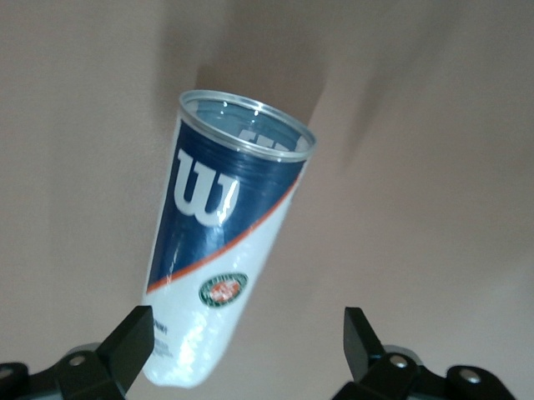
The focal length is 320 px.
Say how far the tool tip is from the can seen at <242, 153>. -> Around 8.7 centimetres
